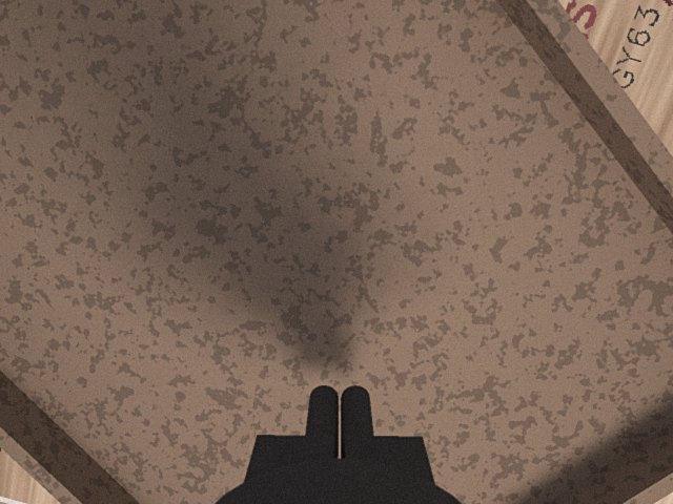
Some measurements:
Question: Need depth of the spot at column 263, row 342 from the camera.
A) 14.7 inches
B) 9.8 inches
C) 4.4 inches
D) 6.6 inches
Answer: D

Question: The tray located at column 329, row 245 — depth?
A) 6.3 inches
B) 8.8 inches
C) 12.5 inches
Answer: A

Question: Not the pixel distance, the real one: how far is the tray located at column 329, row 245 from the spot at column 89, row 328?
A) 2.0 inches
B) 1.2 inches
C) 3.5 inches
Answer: C

